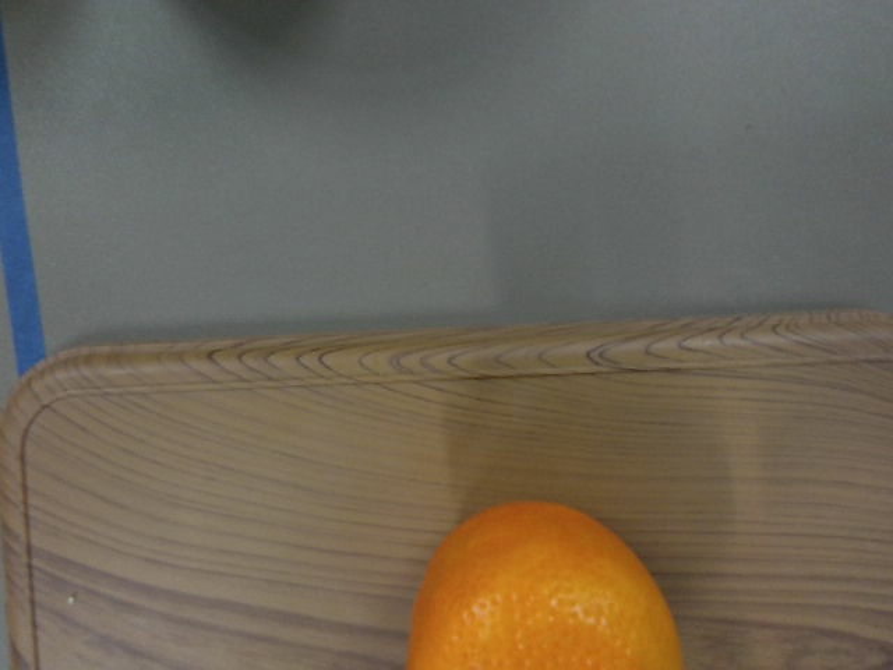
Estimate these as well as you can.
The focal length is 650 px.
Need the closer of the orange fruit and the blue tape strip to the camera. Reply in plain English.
Of the orange fruit and the blue tape strip, nearest the camera position is the orange fruit.
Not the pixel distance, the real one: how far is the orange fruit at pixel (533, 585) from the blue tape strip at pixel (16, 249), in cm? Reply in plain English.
The vector from the orange fruit at pixel (533, 585) to the blue tape strip at pixel (16, 249) has a length of 19.2 cm.
